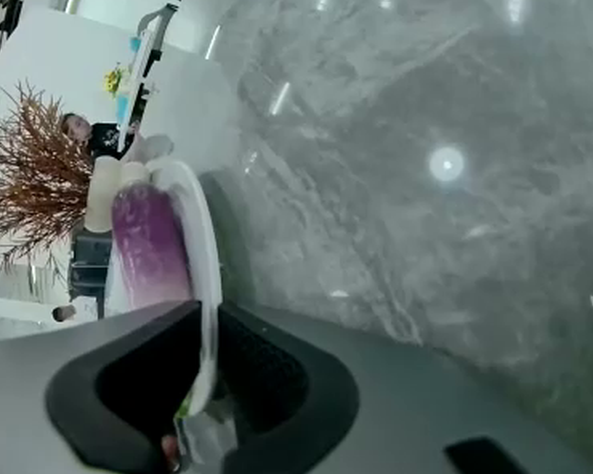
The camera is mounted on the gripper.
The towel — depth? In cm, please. I'd need a view that shows the towel, and this one doesn't.
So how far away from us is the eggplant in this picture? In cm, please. ~12.4 centimeters
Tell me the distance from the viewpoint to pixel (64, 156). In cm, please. ~17.9 centimeters
